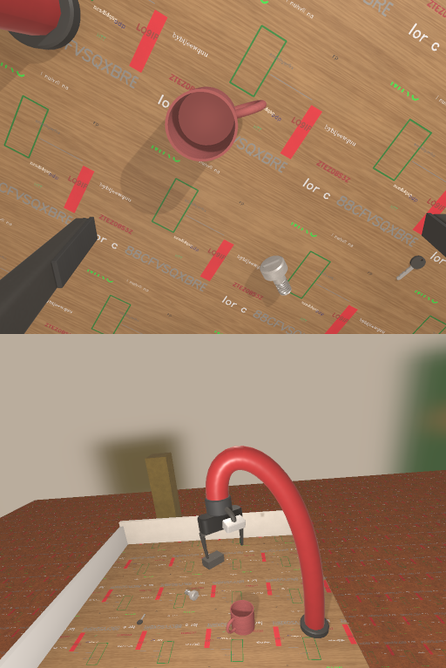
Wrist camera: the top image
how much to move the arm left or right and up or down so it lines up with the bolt Right: 5.9 centimetres / down: 22.7 centimetres.
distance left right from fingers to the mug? Left: 3.7 centimetres.
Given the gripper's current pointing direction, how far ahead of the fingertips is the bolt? 26.4 centimetres.
